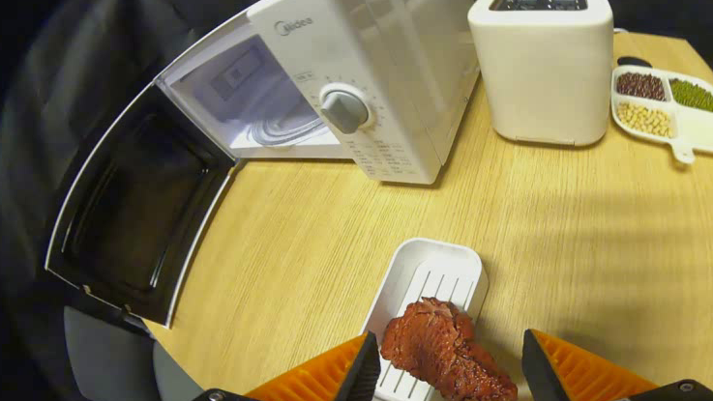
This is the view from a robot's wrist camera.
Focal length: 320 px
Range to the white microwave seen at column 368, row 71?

20.4 centimetres.

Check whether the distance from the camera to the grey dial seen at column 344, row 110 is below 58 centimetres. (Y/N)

Y.

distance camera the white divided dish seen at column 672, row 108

21.0 centimetres.

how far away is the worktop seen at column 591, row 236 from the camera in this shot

21.1 centimetres.

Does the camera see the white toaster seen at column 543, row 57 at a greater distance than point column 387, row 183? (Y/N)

N.

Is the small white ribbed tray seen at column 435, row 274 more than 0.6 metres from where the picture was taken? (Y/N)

N.

